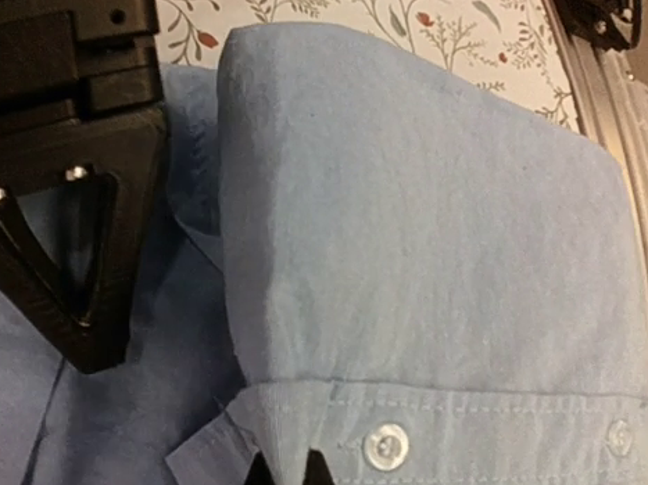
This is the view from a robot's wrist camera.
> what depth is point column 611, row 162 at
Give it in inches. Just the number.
7.8
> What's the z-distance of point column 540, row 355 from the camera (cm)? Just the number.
14.4
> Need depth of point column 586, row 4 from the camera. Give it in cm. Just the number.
31.7
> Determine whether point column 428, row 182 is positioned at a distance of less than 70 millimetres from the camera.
No
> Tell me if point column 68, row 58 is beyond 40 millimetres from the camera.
Yes
